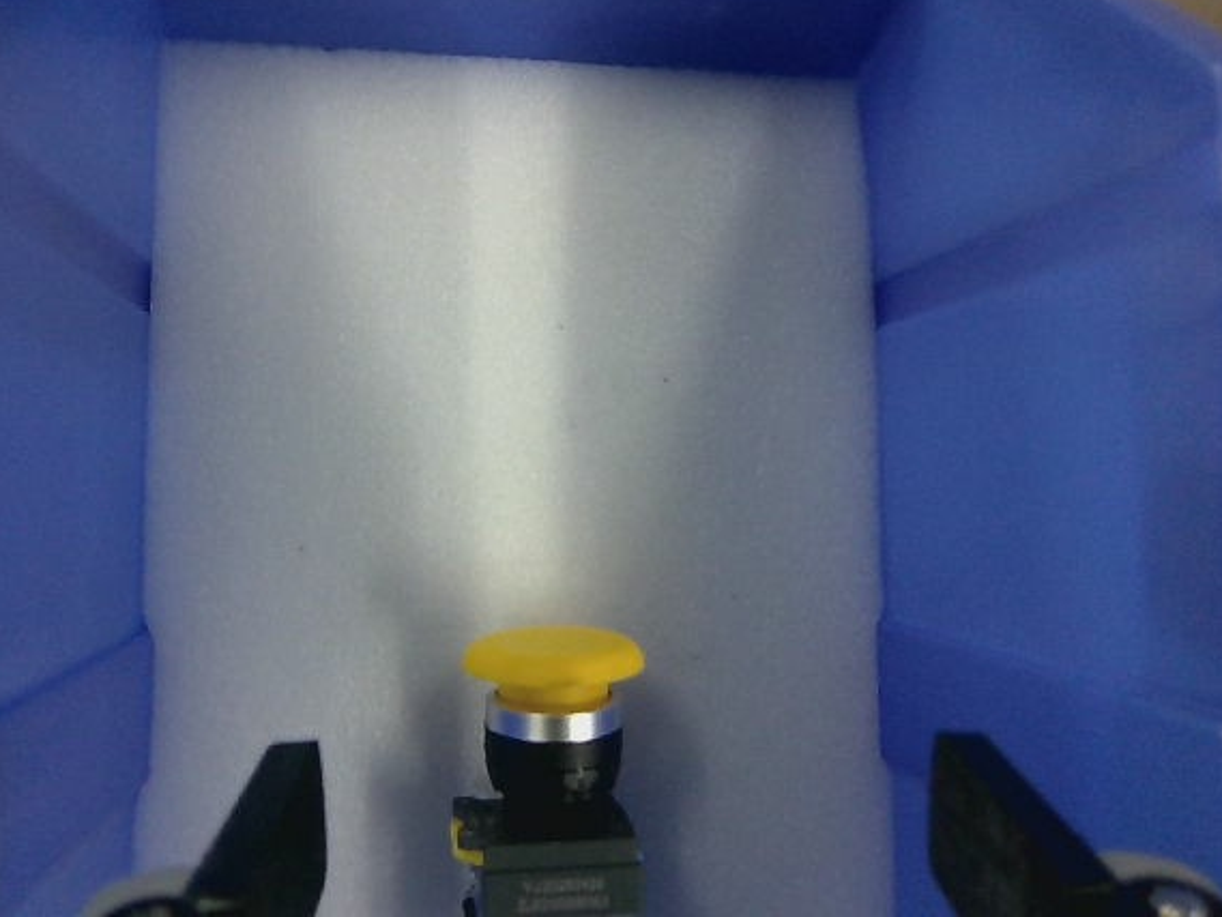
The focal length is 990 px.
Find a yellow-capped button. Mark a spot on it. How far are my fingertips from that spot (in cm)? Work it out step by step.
Where the fingertips would meet: at (623, 768), depth ≈ 16.0 cm
Yellow-capped button: at (540, 668), depth ≈ 20.7 cm
Forward = object depth - fingertip depth = 20.7 - 16.0 = 4.7 cm
Right of the fingertips ≈ -1.4 cm
Down from the fingertips ≈ -0.3 cm
Total distance = √(forward² + right² + down²) = √(4.7² + (-1.4)² + (-0.3)²) = 4.9 cm
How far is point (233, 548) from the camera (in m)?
0.229
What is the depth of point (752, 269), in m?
0.250
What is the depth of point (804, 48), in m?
0.249
